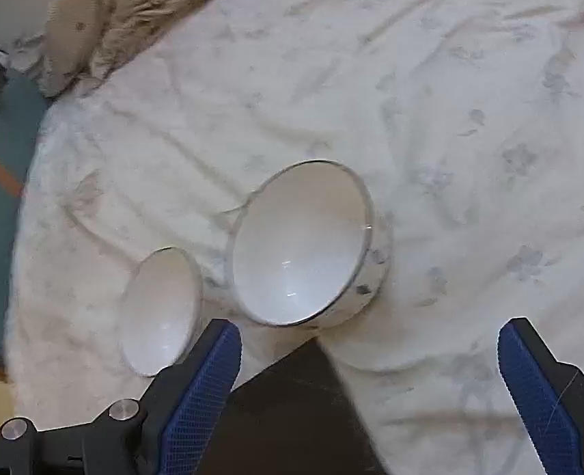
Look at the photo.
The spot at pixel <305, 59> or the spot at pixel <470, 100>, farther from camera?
spot at pixel <305, 59>
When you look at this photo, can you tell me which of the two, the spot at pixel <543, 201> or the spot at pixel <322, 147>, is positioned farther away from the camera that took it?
spot at pixel <322, 147>
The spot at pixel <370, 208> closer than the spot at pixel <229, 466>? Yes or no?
Yes.
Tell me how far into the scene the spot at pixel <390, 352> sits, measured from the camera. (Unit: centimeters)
25.0
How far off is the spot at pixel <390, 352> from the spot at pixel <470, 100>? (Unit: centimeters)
19.9
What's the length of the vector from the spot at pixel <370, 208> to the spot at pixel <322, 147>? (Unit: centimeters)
13.2
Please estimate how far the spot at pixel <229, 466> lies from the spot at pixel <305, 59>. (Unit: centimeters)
40.5
